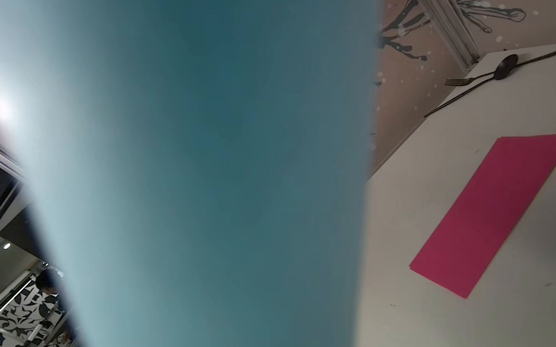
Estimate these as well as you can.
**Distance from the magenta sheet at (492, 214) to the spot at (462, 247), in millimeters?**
70

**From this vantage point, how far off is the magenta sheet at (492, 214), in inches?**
18.3

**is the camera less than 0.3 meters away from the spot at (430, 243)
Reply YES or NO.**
NO.

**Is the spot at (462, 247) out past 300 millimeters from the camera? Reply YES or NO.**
YES.

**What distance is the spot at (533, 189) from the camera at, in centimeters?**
44.6

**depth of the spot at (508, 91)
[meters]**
0.612

